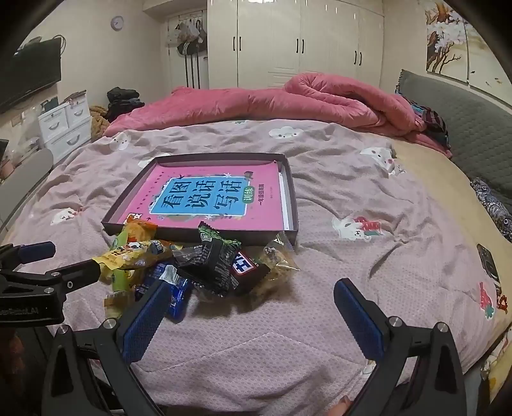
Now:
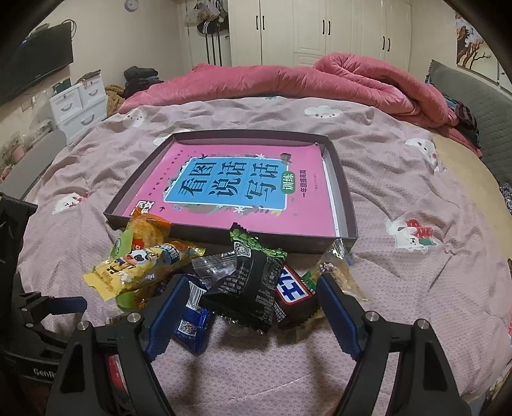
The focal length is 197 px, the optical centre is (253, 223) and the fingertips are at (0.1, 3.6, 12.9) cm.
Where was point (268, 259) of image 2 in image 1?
[224, 243]
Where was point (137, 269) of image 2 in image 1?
[134, 253]
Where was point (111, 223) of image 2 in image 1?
[107, 230]
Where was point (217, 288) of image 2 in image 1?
[188, 262]
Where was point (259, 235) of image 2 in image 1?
[221, 231]
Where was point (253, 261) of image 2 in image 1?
[213, 243]
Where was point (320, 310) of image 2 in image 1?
[266, 280]
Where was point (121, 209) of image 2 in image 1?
[115, 219]
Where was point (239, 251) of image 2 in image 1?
[203, 238]
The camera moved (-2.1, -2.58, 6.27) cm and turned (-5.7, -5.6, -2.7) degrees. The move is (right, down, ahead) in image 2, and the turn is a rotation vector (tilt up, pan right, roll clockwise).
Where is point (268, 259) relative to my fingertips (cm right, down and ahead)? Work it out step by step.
In image 1: (224, 243)
Lens distortion: small
With the camera's turn undone = (224, 243) rotated by (5.7, 5.6, 2.7) degrees = (243, 222)
Disparity in y = 222 - 259 = -37 px
Pixels from centre = 222 - 223 = -1 px
Depth = (focal length × move down - pixels from centre × move ahead) / disparity = (197 × (-2.58) - (-1) × 6.27) / (-37) = (-508.26 - (-6.27)) / (-37) = -501.99 / (-37) = 13.6 cm
Right of the camera = (x - centre x) × depth / focal length = (268 - 253) × 13.6 / 197 = 1.0 cm
Down from the camera = (y - centre y) × depth / focal length = (259 - 223) × 13.6 / 197 = 2.5 cm
Offset = (right, down, depth) - fingertips = (1.0, 2.5, 13.6) - (0.1, 3.6, 12.9) = (0.9, -1.1, 0.7) cm
Would the fingertips close on that exact spot? maybe
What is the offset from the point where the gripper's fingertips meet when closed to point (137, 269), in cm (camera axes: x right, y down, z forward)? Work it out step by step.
In image 1: (134, 253)
Lens distortion: large, but it has little effect on this depth
With the camera's turn undone = (134, 253) rotated by (5.7, 5.6, 2.7) degrees = (159, 227)
Disparity in y = 227 - 269 = -42 px
Pixels from centre = 227 - 223 = 4 px
Depth = (focal length × move down - pixels from centre × move ahead) / disparity = (197 × (-2.58) - 4 × 6.27) / (-42) = (-508.26 - 25.08) / (-42) = -533.34 / (-42) = 12.7 cm
Right of the camera ≈ -8.8 cm
Down from the camera ≈ 3.5 cm
Offset = (right, down, depth) - fingertips = (-8.8, 3.5, 12.7) - (0.1, 3.6, 12.9) = (-8.9, -0.1, -0.2) cm
Would the fingertips close on that exact spot? no
